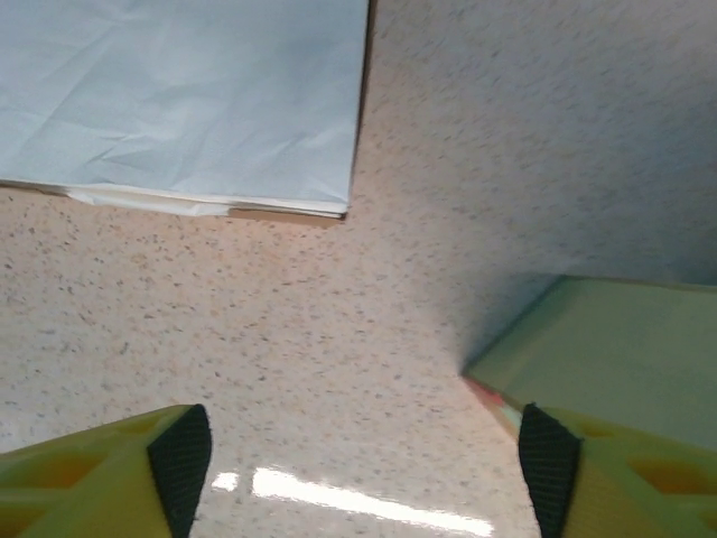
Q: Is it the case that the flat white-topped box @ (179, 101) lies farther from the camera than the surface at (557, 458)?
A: yes
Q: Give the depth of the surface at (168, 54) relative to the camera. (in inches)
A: About 8 inches.
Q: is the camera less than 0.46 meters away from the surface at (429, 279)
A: yes
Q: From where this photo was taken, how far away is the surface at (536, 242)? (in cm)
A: Roughly 32 centimeters.
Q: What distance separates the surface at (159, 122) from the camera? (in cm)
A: Close to 21 centimeters.
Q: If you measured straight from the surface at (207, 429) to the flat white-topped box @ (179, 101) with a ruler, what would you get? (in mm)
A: Around 178 millimeters, point to point.
